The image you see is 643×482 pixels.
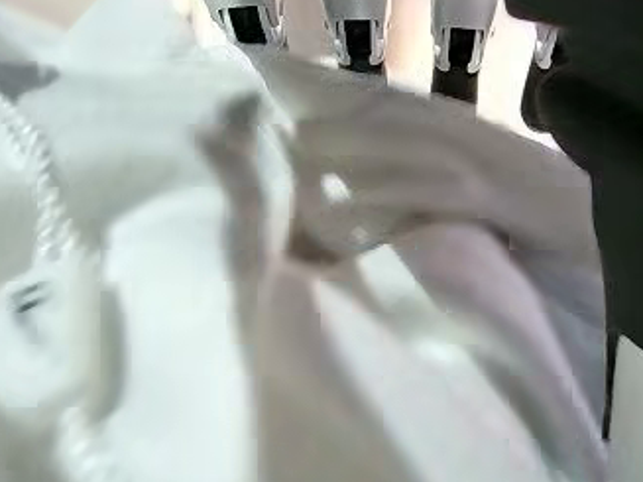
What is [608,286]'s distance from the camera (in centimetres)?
6.6

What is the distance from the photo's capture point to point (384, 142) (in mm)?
130

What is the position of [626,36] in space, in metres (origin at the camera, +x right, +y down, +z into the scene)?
(0.026, -0.017, 0.050)

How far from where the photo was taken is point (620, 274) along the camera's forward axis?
0.062 m

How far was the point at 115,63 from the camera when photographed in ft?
0.526

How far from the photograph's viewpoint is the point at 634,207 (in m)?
0.056

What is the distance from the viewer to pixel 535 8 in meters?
0.060

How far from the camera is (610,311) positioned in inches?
2.64

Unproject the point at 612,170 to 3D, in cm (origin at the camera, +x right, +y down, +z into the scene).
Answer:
(2.8, -0.7, 5.6)

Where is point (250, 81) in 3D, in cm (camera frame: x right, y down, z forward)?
(-1.5, -3.5, 14.0)

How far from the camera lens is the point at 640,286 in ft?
0.196

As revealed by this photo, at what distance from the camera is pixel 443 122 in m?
0.130
